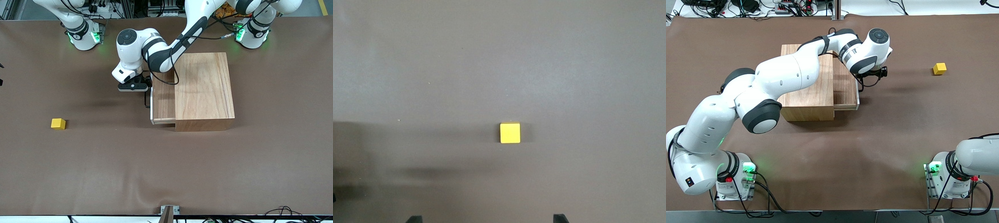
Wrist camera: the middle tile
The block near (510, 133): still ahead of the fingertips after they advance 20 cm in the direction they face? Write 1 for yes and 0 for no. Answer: 1
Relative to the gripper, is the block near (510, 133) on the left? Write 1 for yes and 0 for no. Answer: 0
